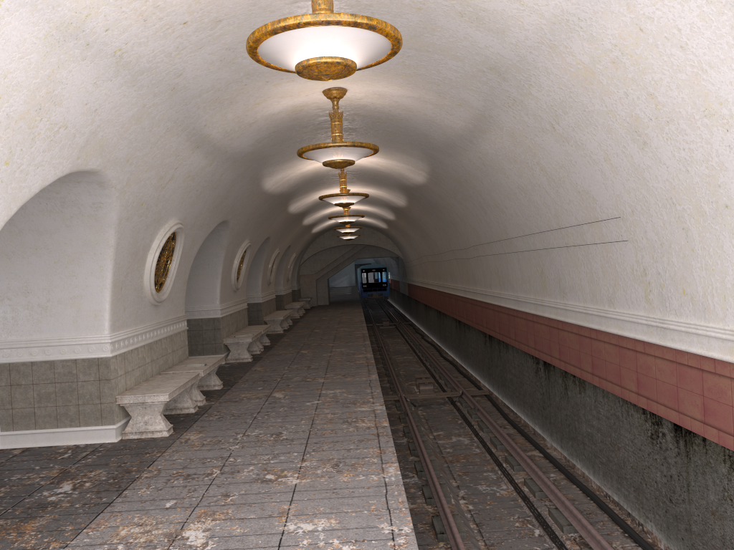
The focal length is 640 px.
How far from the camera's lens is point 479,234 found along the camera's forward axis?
40.9ft

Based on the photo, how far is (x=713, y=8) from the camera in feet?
11.2

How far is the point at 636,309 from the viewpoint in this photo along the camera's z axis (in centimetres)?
624

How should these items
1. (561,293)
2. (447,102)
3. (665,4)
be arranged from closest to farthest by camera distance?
(665,4)
(447,102)
(561,293)

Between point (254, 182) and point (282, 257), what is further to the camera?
point (282, 257)

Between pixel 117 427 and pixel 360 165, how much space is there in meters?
7.78

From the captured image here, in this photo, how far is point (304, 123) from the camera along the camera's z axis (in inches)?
361

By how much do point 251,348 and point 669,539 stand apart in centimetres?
1021

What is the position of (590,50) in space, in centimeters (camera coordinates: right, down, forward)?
(163, -163, 462)

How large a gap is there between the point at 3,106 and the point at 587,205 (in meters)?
5.37

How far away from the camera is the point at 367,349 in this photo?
565 inches

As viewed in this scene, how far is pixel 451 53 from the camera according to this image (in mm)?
5987

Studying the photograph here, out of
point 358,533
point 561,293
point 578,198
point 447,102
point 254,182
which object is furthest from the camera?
point 254,182

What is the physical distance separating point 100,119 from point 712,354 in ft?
17.2

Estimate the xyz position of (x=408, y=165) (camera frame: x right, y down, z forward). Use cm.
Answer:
(80, -209, 1209)

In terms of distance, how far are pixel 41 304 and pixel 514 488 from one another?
6172 mm

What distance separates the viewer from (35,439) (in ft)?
23.7

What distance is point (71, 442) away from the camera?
7.23 m

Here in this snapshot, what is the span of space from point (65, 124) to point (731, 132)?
15.4ft

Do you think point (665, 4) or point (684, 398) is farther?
point (684, 398)

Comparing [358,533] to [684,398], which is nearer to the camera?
[358,533]

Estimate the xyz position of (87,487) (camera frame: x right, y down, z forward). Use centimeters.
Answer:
(-249, 190, 568)

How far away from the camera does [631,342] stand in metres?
6.44
